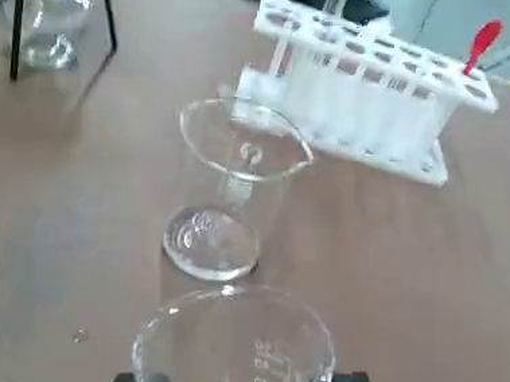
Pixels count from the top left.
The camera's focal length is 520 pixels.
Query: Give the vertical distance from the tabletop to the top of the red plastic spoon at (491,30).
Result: 5.6 in
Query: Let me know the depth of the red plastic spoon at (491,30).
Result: 18.2 in
